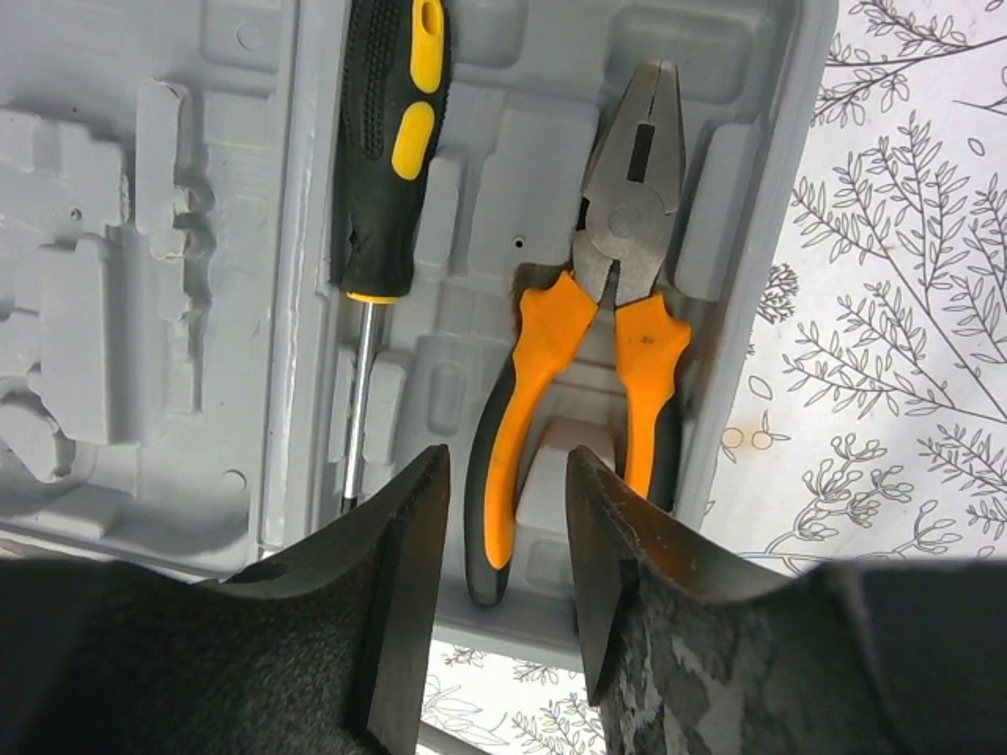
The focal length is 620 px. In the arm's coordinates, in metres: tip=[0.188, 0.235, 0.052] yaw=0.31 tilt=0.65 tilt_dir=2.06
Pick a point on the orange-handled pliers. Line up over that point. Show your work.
Orange-handled pliers: pixel (634, 176)
Going straight down, the gripper lands at: (518, 432)
Error right in the picture ≈ 0.029 m
Error up in the picture ≈ 0.067 m
Picture right, in the arm's axes = (cos(yaw), sin(yaw)) = (cos(0.31), sin(0.31)) = (0.952, 0.305)
Picture up, in the arm's axes = (-sin(yaw), cos(yaw)) = (-0.305, 0.952)
Move = error right × picture right + error up × picture up = 0.029 × (0.952, 0.305) + 0.067 × (-0.305, 0.952) = (0.007, 0.073) m
Target = tip + move = (0.188, 0.235) + (0.007, 0.073) = (0.195, 0.308) m
Distance to move = √(0.007² + 0.073²) = 0.073 m
Lined up before the move (within 0.02 m)? 0.073 ≥ 0.02, so no
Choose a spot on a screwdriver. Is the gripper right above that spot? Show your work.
Screwdriver: pixel (397, 69)
Going straight down, the gripper lands at: (518, 432)
Error right in the picture ≈ -0.028 m
Error up in the picture ≈ 0.092 m
Picture right, in the arm's axes = (cos(yaw), sin(yaw)) = (cos(0.31), sin(0.31)) = (0.952, 0.305)
Picture up, in the arm's axes = (-sin(yaw), cos(yaw)) = (-0.305, 0.952)
Move = error right × picture right + error up × picture up = -0.028 × (0.952, 0.305) + 0.092 × (-0.305, 0.952) = (-0.055, 0.079) m
Target = tip + move = (0.188, 0.235) + (-0.055, 0.079) = (0.133, 0.314) m
Distance to move = √((-0.055)² + 0.079²) = 0.096 m
Lined up (within 0.02 m)? 0.096 ≥ 0.02, so no
